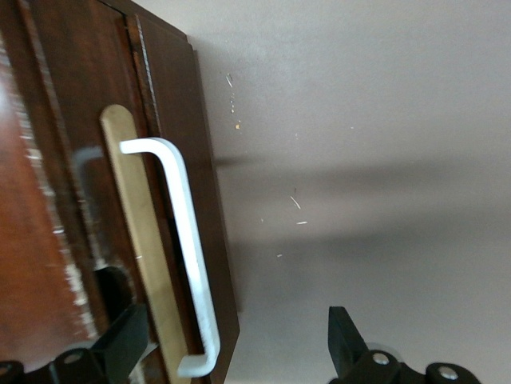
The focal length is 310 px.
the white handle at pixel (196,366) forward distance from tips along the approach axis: 4 cm
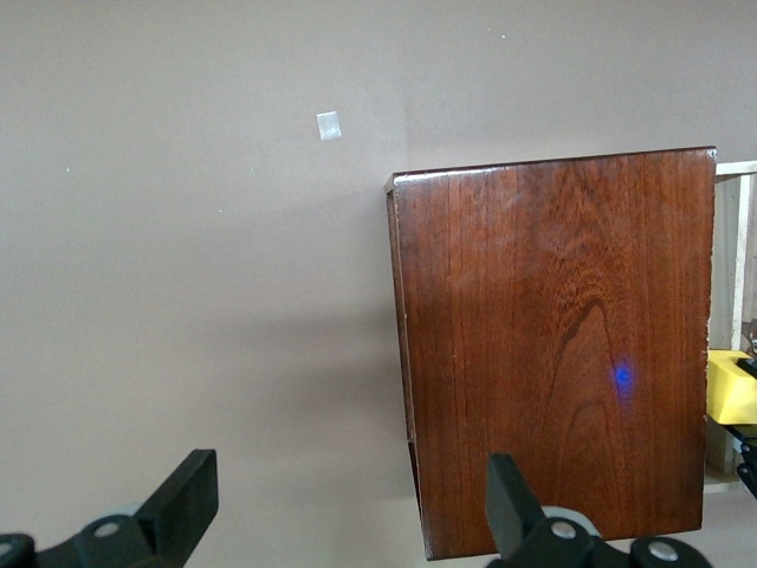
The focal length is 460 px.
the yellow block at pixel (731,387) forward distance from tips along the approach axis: 22 cm
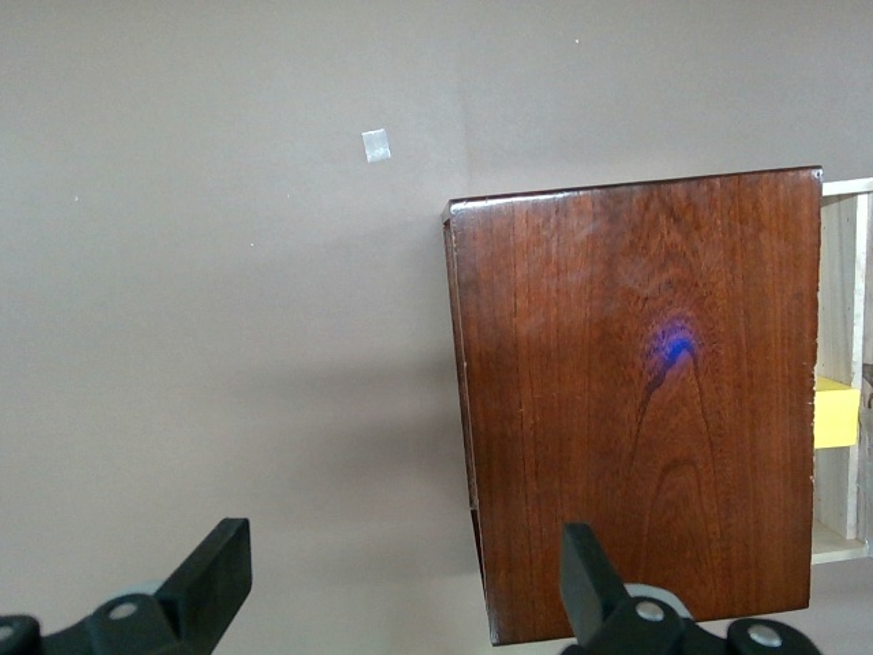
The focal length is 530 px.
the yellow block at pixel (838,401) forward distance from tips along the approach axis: 26 cm
